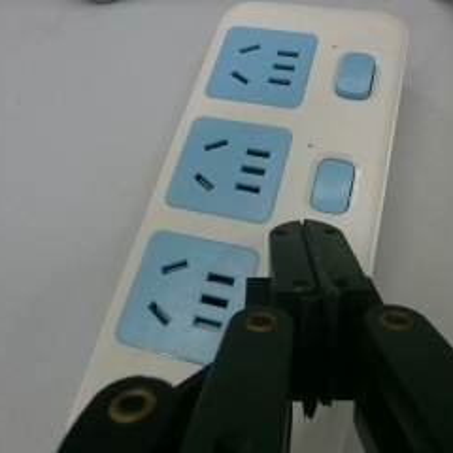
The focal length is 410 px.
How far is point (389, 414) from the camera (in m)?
0.064
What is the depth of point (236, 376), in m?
0.059
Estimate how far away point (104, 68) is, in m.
0.194
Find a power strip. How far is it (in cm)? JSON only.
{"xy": [282, 148], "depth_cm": 13.2}
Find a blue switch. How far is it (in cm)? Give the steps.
Position in the image: (333, 189)
Endpoints: (316, 182), (351, 190)
Apparent span = √((351 - 316)² + (190 - 182)²) = 36 px
Real span ≈ 1.1 cm
Distance = focal length × real span / apparent span = 410 × 1.1 / 36 = 12.5 cm
